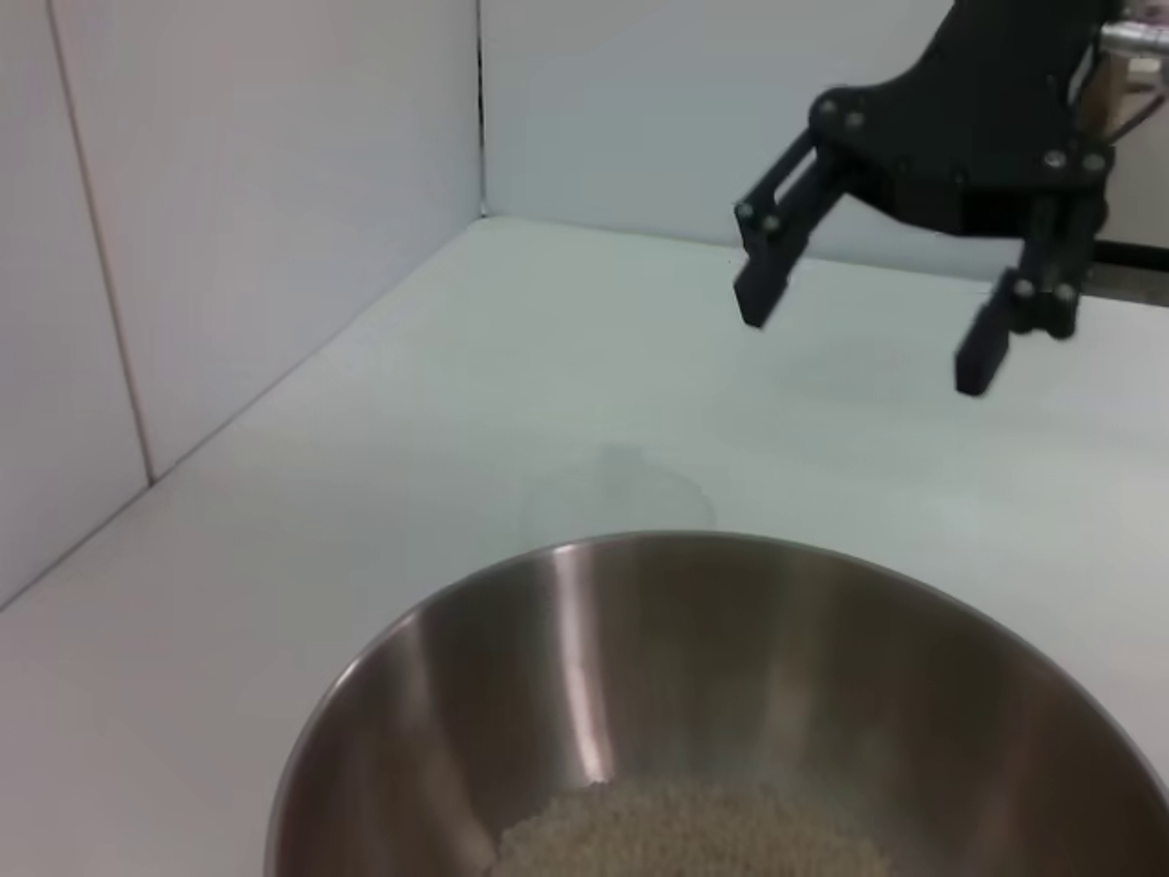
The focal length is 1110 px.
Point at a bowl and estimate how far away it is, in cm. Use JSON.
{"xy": [731, 640], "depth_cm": 38.2}
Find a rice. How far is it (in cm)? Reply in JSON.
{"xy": [695, 848], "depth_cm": 36.4}
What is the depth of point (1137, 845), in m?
0.294
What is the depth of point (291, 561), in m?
0.493
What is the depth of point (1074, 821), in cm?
31.4
